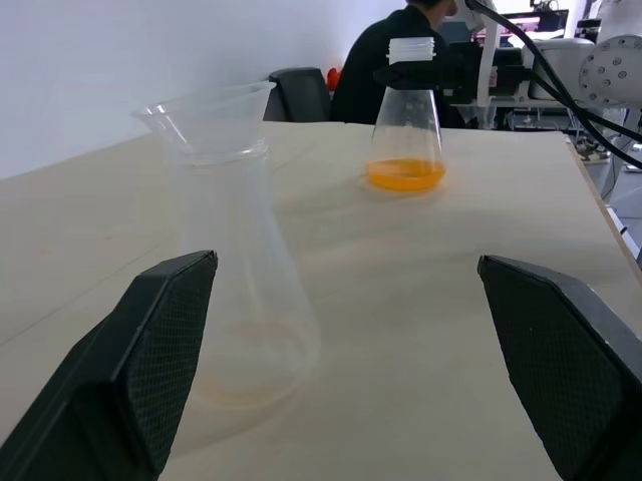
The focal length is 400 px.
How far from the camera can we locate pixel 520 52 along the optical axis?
1.102 ft

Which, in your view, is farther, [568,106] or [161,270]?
[568,106]

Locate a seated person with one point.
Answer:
(363, 75)

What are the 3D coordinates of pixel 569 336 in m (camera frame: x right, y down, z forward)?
(0.043, 0.016, 0.067)

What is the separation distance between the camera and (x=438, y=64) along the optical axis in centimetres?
35.4

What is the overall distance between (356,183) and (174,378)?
0.46 m

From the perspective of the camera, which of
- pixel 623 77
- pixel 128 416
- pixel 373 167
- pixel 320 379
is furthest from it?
pixel 373 167

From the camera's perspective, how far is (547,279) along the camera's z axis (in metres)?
0.08

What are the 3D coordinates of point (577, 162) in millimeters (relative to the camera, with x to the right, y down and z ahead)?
(367, -114, 559)

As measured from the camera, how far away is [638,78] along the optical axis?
30.4cm

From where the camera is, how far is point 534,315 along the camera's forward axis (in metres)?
0.08

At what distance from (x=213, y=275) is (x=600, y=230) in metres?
0.41

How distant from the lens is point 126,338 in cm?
6.2

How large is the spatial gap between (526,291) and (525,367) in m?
0.02

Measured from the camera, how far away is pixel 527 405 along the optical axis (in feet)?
0.26

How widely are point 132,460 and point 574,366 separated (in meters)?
0.07

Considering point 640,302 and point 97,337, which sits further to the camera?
point 640,302

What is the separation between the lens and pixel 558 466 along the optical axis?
0.07m
